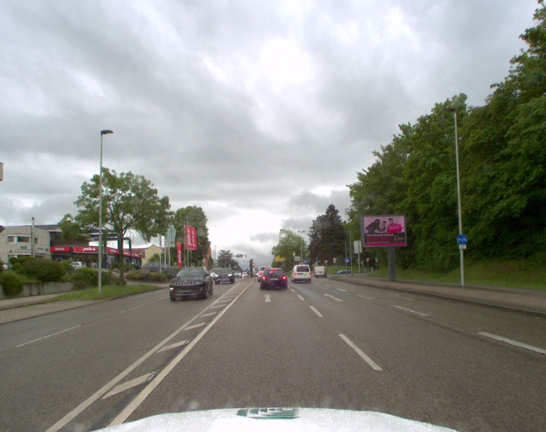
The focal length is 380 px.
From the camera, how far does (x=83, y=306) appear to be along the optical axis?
17905 millimetres

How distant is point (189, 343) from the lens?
7.32 metres

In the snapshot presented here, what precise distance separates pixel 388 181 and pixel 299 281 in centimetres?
1587

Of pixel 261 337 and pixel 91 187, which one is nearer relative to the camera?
pixel 261 337

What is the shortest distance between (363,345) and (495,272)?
2369 centimetres

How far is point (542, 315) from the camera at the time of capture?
10.9 m

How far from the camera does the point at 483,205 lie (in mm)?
23503

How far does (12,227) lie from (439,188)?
5834cm

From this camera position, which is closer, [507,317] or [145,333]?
[145,333]

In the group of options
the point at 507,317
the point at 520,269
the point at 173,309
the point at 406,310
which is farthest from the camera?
the point at 520,269

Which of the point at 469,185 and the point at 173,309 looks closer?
the point at 173,309

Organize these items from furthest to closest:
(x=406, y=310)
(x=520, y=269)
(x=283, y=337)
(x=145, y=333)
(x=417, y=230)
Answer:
1. (x=417, y=230)
2. (x=520, y=269)
3. (x=406, y=310)
4. (x=145, y=333)
5. (x=283, y=337)

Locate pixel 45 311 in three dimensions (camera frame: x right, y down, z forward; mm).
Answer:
(-9666, 4014, 15480)

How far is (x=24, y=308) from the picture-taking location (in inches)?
649

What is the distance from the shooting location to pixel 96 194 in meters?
24.6

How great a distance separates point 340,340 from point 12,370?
5.86 m

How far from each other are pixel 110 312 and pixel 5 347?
21.7 feet

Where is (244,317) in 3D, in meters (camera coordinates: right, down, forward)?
(-0.87, 3.03, 11.11)

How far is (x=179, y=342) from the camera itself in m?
7.39

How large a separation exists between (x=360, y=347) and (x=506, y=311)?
314 inches

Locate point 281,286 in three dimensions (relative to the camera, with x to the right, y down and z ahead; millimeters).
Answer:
(512, 4526, 24214)

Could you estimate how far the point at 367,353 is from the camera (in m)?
6.35

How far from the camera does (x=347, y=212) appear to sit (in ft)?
168
